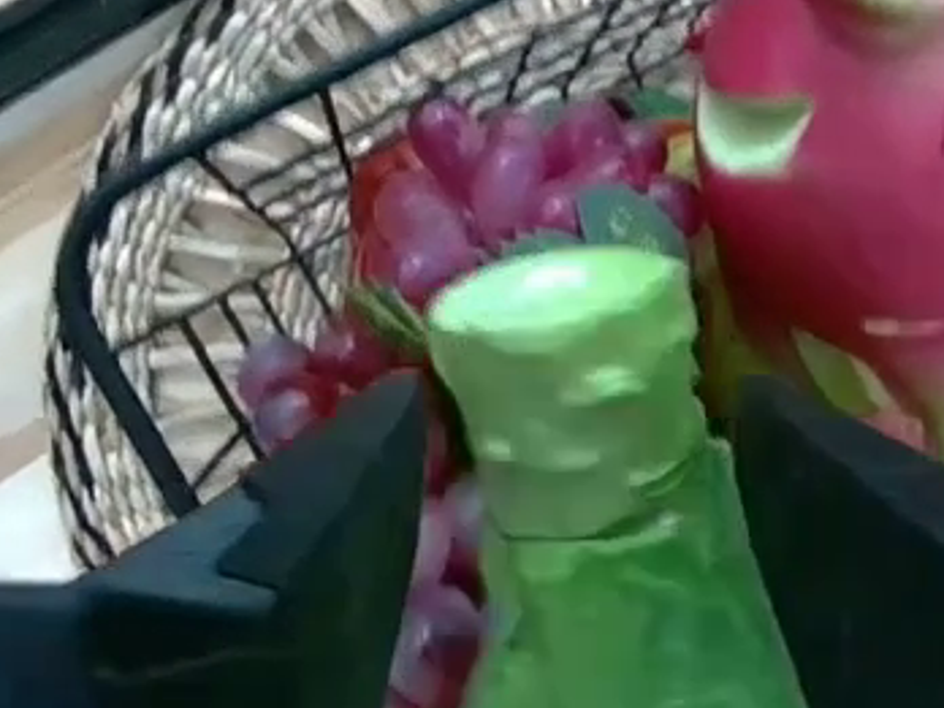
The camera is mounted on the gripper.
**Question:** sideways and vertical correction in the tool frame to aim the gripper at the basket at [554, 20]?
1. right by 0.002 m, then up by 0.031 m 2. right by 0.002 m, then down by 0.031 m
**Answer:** 1

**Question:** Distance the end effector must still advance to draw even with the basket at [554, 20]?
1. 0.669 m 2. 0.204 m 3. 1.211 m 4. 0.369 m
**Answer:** 2

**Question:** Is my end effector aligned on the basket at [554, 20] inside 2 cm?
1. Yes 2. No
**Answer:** 2

